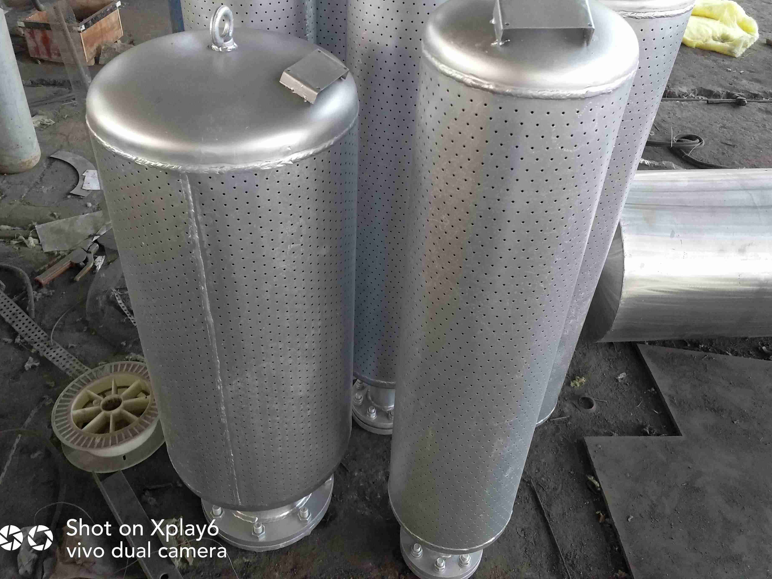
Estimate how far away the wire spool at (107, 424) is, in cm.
173.3
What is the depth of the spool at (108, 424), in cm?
173.3
